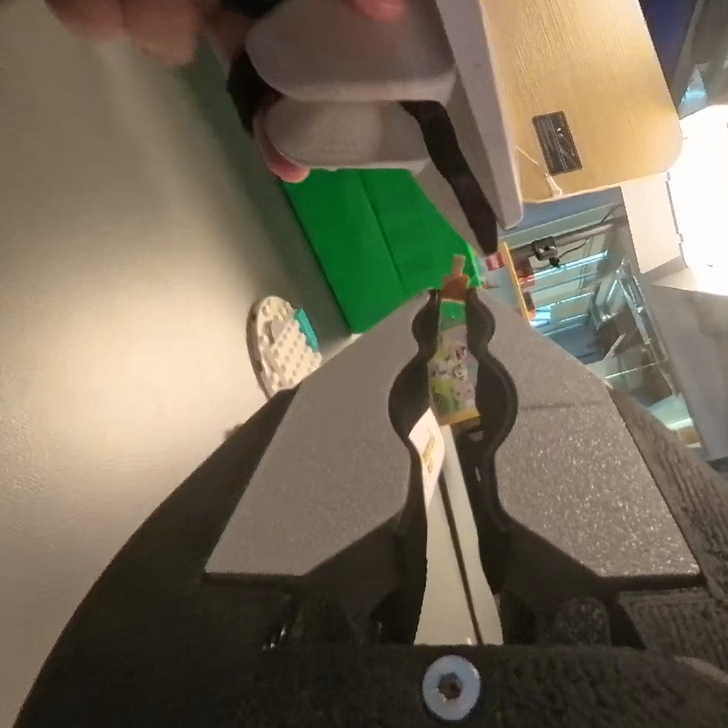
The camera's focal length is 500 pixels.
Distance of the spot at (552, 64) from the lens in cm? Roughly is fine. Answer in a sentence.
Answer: The spot at (552, 64) sits about 52 cm away.
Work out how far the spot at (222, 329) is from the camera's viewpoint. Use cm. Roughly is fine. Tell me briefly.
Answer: Close to 22 cm.
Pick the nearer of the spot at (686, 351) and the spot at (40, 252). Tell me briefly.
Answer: The spot at (40, 252), I think.
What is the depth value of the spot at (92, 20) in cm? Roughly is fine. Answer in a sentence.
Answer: It's 15 cm away.
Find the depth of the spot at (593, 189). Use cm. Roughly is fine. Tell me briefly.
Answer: Approximately 51 cm.
